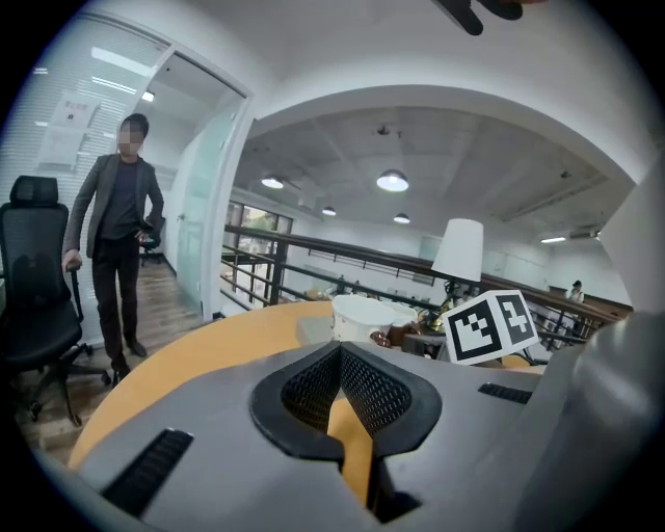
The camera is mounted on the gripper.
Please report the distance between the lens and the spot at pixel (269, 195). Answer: 4.30 m
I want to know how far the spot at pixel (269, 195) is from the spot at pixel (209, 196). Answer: 3.61 m
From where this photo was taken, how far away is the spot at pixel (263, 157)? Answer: 3.57 m
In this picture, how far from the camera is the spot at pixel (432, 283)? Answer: 5.17 m
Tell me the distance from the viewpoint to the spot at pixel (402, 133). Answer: 2.28 m
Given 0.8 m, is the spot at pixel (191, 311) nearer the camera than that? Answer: Nope
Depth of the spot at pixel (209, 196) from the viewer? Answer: 1.13 m
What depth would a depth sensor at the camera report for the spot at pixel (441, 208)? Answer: 4.41 m
